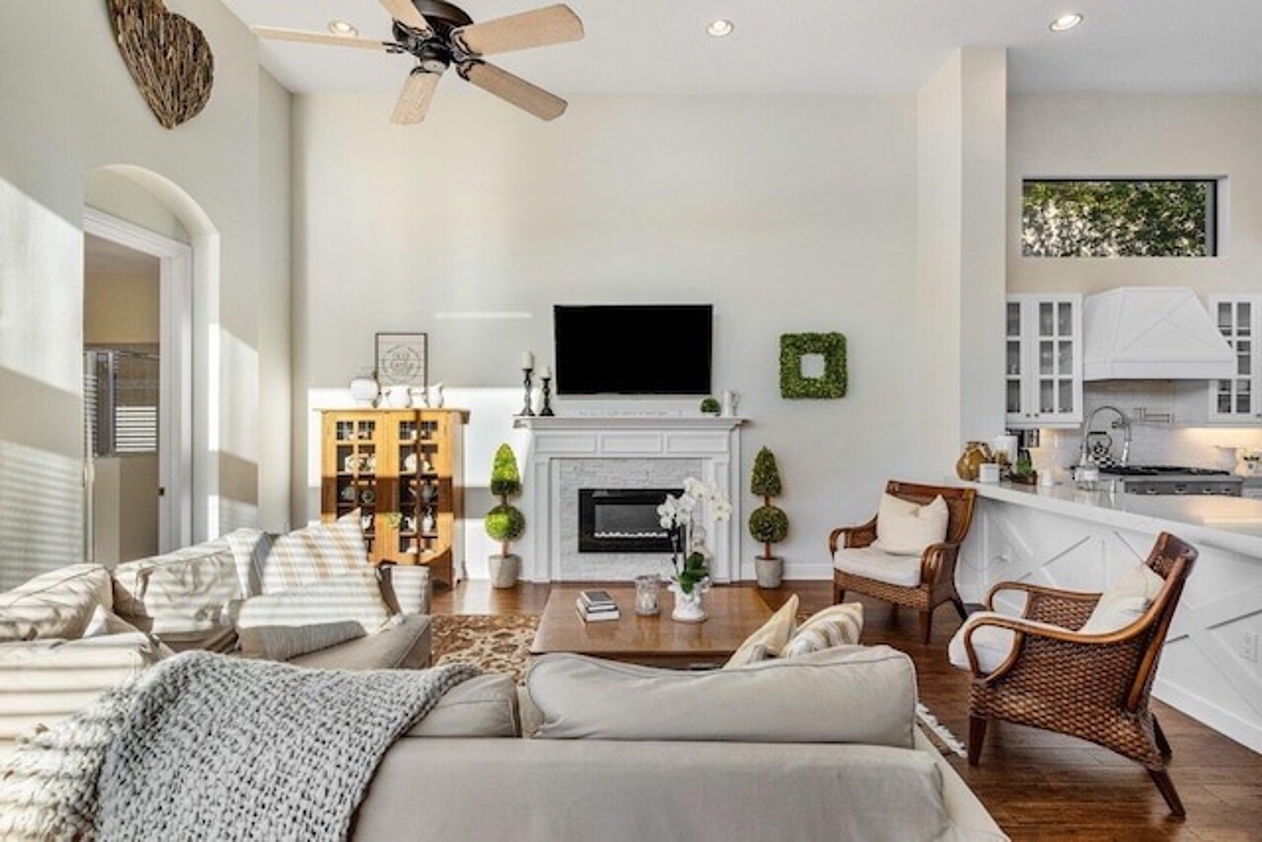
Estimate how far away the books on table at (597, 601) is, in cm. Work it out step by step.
Edge pixels: (579, 599), (614, 600)
Physical size: about 16.8 cm
Apparent size = sqrt((614 - 579)^2 + (600 - 599)^2) = 35 px
Focal length: about 660 px
Distance from the camera = focal length * physical size / apparent size = 660 * 16.8 / 35 = 316.8 cm
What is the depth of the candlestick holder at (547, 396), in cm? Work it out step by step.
Edge pixels: (543, 375), (547, 416)
Physical size: about 32.8 cm
Apparent size = sqrt((547 - 543)^2 + (416 - 375)^2) = 41 px
Distance from the camera = focal length * physical size / apparent size = 660 * 32.8 / 41 = 528.0 cm
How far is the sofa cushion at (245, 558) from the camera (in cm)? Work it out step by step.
Edge pixels: (236, 529), (260, 593)
Physical size: about 27.5 cm
Apparent size = sqrt((260 - 236)^2 + (593 - 529)^2) = 68 px
Distance from the camera = focal length * physical size / apparent size = 660 * 27.5 / 68 = 266.9 cm
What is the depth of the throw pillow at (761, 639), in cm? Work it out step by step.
Edge pixels: (725, 667), (799, 597)
Physical size: about 28.2 cm
Apparent size = sqrt((799 - 725)^2 + (667 - 597)^2) = 102 px
Distance from the camera = focal length * physical size / apparent size = 660 * 28.2 / 102 = 182.5 cm
